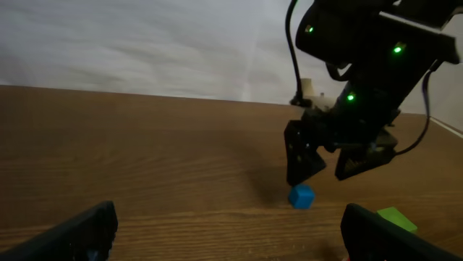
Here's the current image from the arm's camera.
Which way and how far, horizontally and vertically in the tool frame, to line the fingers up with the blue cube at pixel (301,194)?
Right: 3.8 inches / down: 6.4 inches.
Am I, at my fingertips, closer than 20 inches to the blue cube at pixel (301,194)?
Yes.
